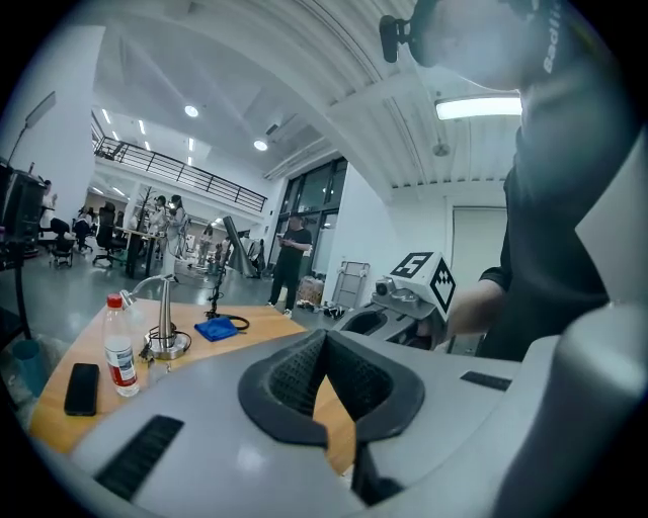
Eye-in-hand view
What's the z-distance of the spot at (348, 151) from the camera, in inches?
About 68.8in

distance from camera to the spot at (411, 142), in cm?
About 153.4cm

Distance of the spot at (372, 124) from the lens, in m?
About 1.459m

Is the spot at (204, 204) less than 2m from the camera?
No

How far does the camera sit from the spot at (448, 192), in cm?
About 208.0cm

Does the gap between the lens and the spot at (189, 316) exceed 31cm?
Yes

